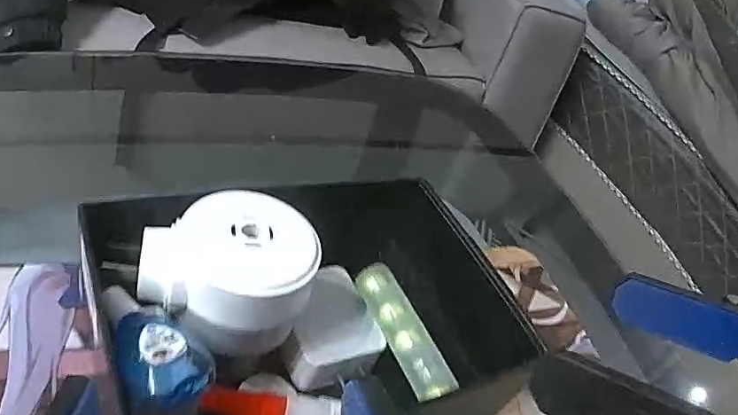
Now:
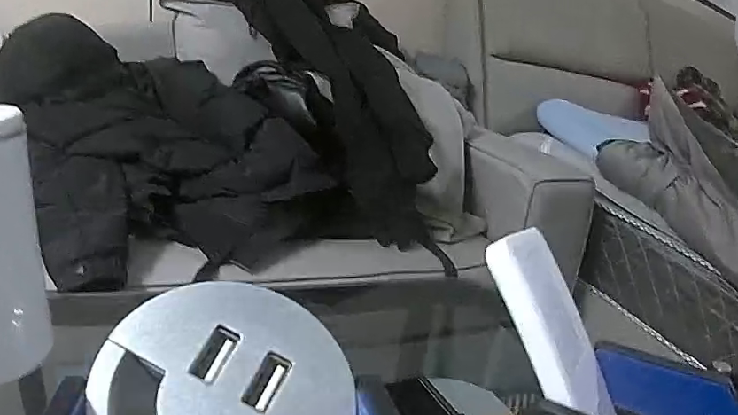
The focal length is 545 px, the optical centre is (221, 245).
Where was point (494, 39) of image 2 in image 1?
out of view
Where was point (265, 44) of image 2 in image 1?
out of view
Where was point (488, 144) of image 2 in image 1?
out of view
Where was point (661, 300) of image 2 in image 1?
[633, 163]
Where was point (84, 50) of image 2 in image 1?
out of view
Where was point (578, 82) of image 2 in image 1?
out of view
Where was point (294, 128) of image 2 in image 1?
out of view
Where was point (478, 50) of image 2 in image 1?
out of view
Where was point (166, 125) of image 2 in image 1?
out of view
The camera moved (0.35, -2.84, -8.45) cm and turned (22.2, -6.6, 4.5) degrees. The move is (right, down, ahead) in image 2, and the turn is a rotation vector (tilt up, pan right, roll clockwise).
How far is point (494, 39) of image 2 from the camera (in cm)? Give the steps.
Match in image 1: out of view, so can't triangulate
Depth by eye: about 132.7 cm
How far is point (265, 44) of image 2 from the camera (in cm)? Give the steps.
Match in image 1: out of view, so can't triangulate
Depth by eye: about 110.0 cm
